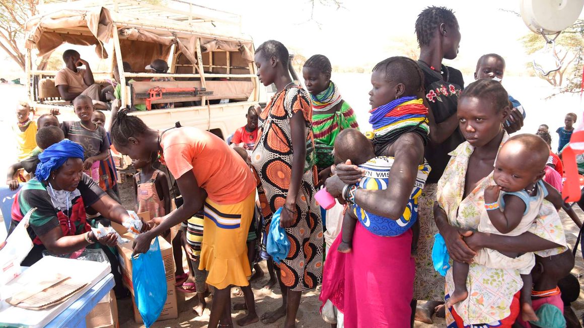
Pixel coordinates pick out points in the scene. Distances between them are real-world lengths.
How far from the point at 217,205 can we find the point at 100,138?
240 centimetres

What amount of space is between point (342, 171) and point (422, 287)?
3.14 feet

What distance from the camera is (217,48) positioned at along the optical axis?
267 inches

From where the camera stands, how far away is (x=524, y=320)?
5.59ft

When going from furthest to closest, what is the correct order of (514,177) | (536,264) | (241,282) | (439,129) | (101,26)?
(101,26)
(241,282)
(439,129)
(536,264)
(514,177)

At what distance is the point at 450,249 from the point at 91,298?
1710 mm

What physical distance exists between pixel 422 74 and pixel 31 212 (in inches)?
93.2

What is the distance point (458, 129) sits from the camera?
2.29 m

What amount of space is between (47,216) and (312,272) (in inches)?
69.4

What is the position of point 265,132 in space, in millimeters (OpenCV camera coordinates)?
(-179, -212, 2525)

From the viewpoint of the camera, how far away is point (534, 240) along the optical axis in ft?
5.11

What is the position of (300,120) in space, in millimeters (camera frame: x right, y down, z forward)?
(55, -271, 2395)

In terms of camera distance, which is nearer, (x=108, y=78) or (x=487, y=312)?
(x=487, y=312)

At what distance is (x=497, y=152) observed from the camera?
1659 millimetres

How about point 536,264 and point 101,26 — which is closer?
point 536,264

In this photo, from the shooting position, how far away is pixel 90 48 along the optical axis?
54.4 ft

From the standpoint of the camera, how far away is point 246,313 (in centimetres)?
302

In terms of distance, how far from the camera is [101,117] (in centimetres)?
442

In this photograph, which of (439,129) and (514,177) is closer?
(514,177)

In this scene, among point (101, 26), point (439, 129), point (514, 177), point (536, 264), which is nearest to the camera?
point (514, 177)

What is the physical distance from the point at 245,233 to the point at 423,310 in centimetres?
145

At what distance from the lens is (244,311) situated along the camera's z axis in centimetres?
304

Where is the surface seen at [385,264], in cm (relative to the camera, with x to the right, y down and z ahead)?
(43, 47, 177)
